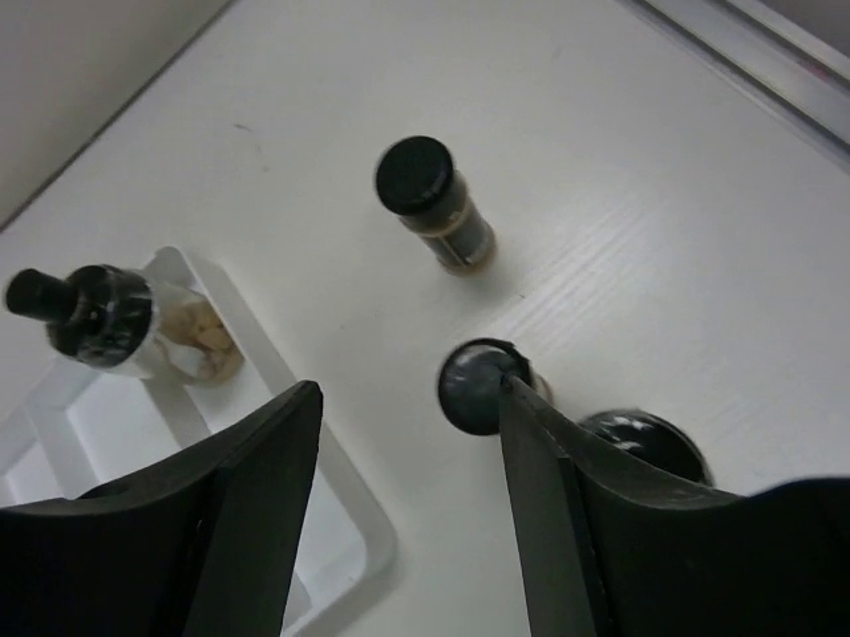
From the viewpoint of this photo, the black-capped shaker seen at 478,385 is 215 millimetres away.
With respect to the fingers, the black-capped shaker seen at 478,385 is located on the right.
